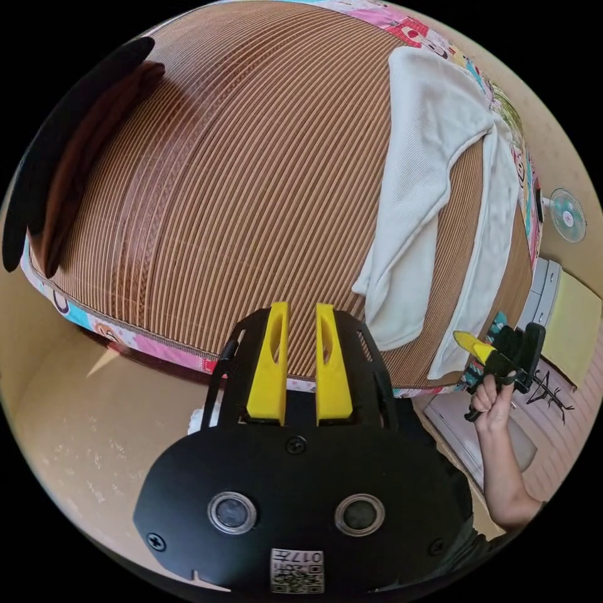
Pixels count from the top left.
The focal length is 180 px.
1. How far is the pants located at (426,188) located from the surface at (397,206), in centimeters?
6.9
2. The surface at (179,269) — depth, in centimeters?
21.3
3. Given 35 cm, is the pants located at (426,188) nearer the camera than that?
Yes
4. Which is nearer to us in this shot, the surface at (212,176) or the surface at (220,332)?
surface at (212,176)
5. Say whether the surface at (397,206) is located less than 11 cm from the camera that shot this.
No
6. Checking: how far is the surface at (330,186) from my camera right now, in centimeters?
20.6
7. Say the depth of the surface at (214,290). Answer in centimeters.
23.3
